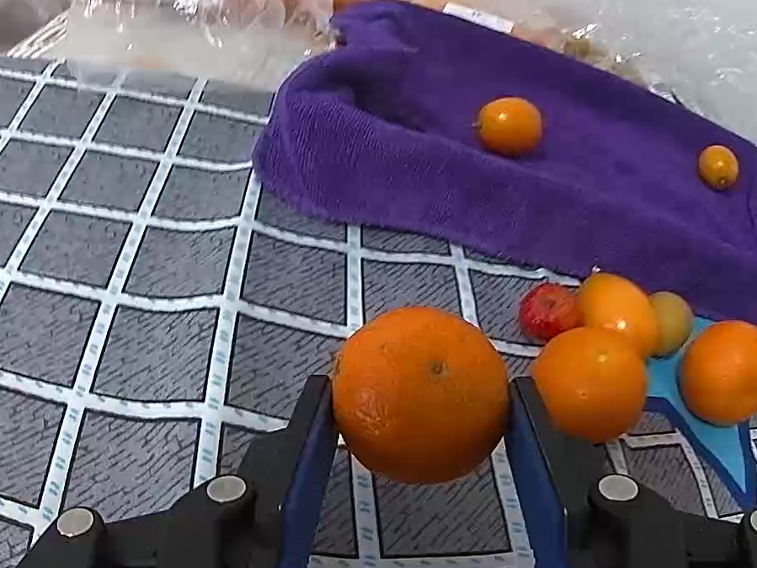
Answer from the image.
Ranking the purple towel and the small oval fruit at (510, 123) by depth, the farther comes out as the small oval fruit.
